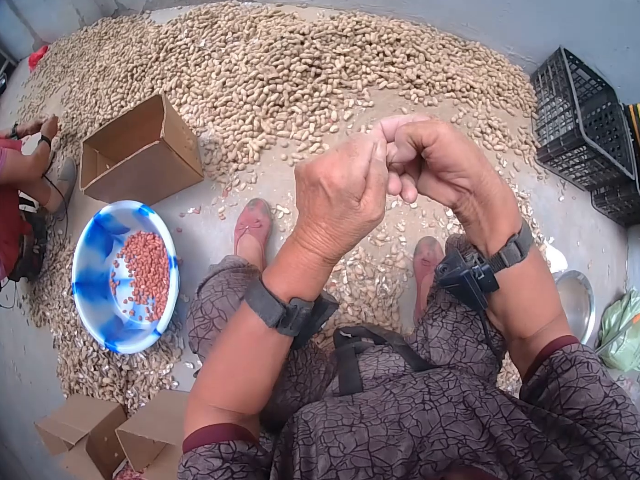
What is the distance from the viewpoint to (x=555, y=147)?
606 millimetres

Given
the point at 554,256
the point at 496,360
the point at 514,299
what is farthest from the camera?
the point at 554,256

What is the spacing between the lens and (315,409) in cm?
27.0

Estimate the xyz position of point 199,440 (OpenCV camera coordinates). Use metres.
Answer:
(-0.113, 0.174, 0.187)

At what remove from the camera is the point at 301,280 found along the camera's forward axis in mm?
227

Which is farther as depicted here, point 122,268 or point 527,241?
point 122,268

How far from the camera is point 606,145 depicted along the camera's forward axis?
0.560 meters

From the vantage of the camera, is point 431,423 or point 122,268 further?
point 122,268

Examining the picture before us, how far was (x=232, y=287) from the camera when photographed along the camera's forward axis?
0.995 feet

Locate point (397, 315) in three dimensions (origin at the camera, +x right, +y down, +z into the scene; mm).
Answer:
(190, 188, 663)

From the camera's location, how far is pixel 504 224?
0.679 feet

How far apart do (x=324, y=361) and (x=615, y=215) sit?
3.920 feet

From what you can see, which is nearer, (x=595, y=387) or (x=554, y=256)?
(x=595, y=387)

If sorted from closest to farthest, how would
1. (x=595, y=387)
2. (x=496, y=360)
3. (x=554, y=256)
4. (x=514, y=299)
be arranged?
(x=595, y=387)
(x=514, y=299)
(x=496, y=360)
(x=554, y=256)

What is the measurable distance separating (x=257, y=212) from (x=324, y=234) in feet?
1.512

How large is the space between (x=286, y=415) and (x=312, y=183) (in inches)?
10.93

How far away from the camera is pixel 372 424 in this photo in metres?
0.224

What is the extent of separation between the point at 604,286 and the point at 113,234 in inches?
62.71

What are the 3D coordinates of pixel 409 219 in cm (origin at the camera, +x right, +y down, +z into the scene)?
(22.9, -5.3, 70.4)

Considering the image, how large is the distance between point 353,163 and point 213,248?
1.917 ft

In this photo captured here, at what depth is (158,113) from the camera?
46.7 centimetres

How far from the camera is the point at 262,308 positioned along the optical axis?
0.221m

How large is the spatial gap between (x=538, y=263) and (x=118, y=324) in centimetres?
90.5
